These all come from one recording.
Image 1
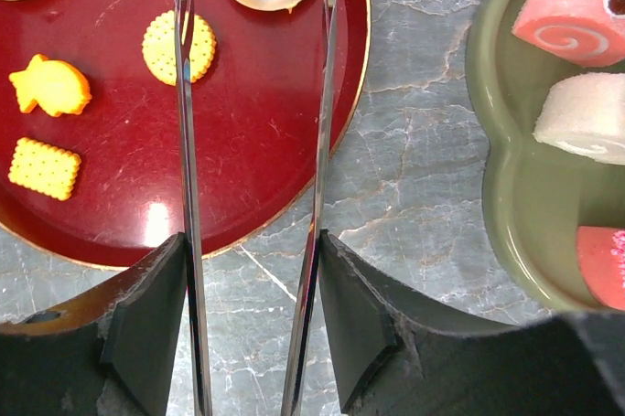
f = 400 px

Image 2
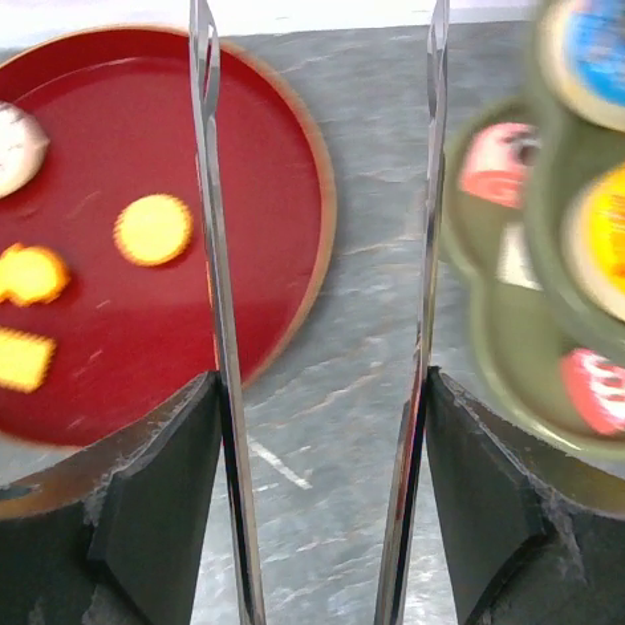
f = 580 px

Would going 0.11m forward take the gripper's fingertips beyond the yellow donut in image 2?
no
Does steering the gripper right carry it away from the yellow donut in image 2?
yes
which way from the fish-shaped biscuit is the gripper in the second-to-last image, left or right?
right
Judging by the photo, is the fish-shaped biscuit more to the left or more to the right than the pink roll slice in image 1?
left
